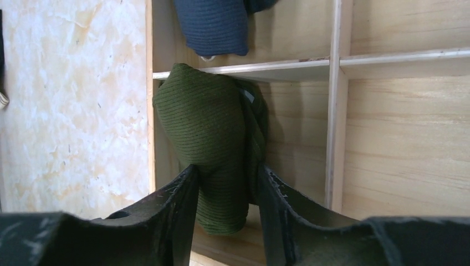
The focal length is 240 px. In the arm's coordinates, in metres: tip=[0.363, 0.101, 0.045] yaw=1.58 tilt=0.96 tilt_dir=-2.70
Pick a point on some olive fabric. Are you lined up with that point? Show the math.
Olive fabric: at (209, 105)
Spot straight below the gripper: (228, 167)
Gap right in the image ≈ 0.004 m
Gap up in the image ≈ 0.036 m
Image right, in the arm's axes = (cos(yaw), sin(yaw)) = (cos(1.58), sin(1.58)) = (-0.009, 1.000)
Image up, in the arm's axes = (-sin(yaw), cos(yaw)) = (-1.000, -0.009)
Move = gap right * image right + gap up * image up = 0.004 * (-0.009, 1.000) + 0.036 * (-1.000, -0.009) = (-0.036, 0.004) m
Target = tip + move = (0.363, 0.101) + (-0.036, 0.004) = (0.327, 0.105) m
Distance to move = sqrt((-0.036)^2 + 0.004^2) = 0.036 m
Lined up (within 0.02 m)? 0.036 >= 0.02, so no
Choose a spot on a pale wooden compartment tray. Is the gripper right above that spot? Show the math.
Pale wooden compartment tray: at (356, 64)
Spot straight below the gripper: (228, 167)
Gap right in the image ≈ 0.071 m
Gap up in the image ≈ 0.050 m
Image right, in the arm's axes = (cos(yaw), sin(yaw)) = (cos(1.58), sin(1.58)) = (-0.009, 1.000)
Image up, in the arm's axes = (-sin(yaw), cos(yaw)) = (-1.000, -0.009)
Move = gap right * image right + gap up * image up = 0.071 * (-0.009, 1.000) + 0.050 * (-1.000, -0.009) = (-0.051, 0.071) m
Target = tip + move = (0.363, 0.101) + (-0.051, 0.071) = (0.312, 0.172) m
Distance to move = sqrt((-0.051)^2 + 0.071^2) = 0.087 m
Lined up (within 0.02 m)? 0.087 >= 0.02, so no
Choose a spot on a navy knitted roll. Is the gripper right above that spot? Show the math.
Navy knitted roll: at (213, 19)
Spot straight below the gripper: (228, 167)
Gap right in the image ≈ 0.003 m
Gap up in the image ≈ 0.082 m
Image right, in the arm's axes = (cos(yaw), sin(yaw)) = (cos(1.58), sin(1.58)) = (-0.009, 1.000)
Image up, in the arm's axes = (-sin(yaw), cos(yaw)) = (-1.000, -0.009)
Move = gap right * image right + gap up * image up = 0.003 * (-0.009, 1.000) + 0.082 * (-1.000, -0.009) = (-0.082, 0.002) m
Target = tip + move = (0.363, 0.101) + (-0.082, 0.002) = (0.281, 0.103) m
Distance to move = sqrt((-0.082)^2 + 0.002^2) = 0.082 m
Lined up (within 0.02 m)? 0.082 >= 0.02, so no
